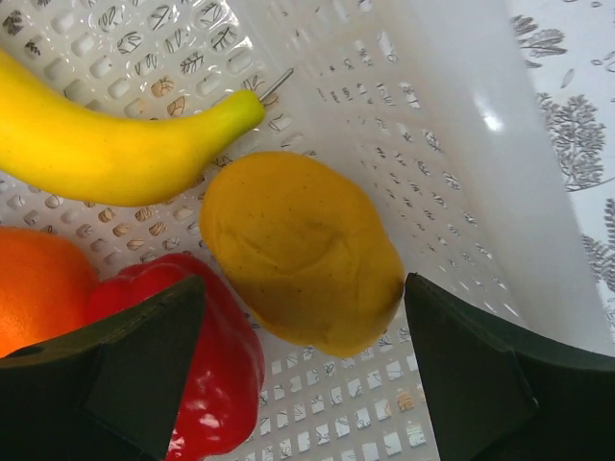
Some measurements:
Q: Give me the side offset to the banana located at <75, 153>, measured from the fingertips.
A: 0.081m to the left
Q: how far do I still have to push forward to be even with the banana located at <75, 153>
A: 0.025m
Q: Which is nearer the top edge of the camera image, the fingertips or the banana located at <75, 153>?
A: the banana located at <75, 153>
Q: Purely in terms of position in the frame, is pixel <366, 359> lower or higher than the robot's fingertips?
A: lower
